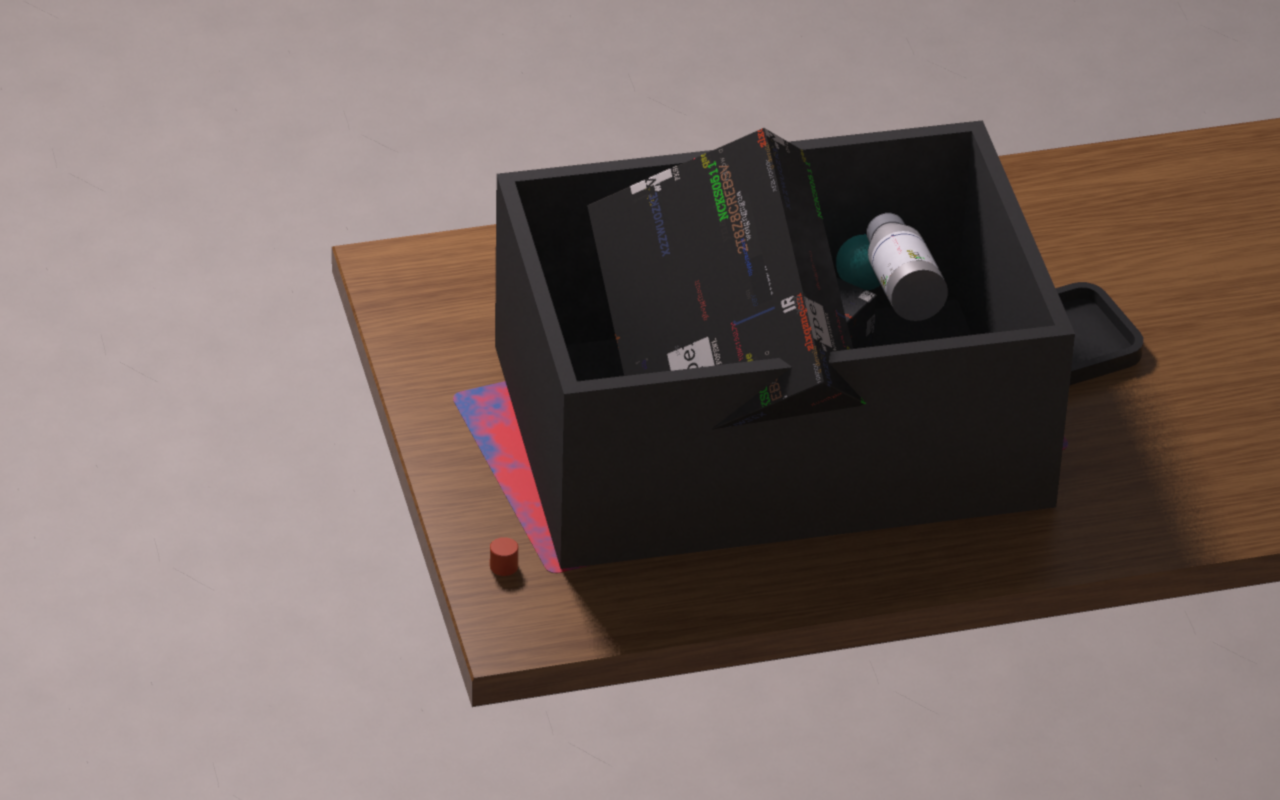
How far is the box at pixel (728, 274) away from the cylinder at pixel (504, 556)? Roughly is fine. -> approx. 0.3m
I'd like the distance from the camera to the bottle at pixel (905, 268). Roughly is fine. -> approx. 3.7m
How far does the cylinder at pixel (504, 556) lie from the point of view of this shot? Roughly is fine. -> approx. 3.6m
What distance is the ball at pixel (856, 263) from the camera at? Roughly is fine. -> approx. 3.8m
How far is the box at pixel (728, 274) from me, looking through this camera? Roughly is fine. -> approx. 3.6m
The spot at pixel (496, 337) closer than 2.2m to the lens? True or false? -> false
Find the real distance, not the image one, between the spot at pixel (496, 337) and the ball at pixel (856, 263). Roughly is fine. -> approx. 0.3m
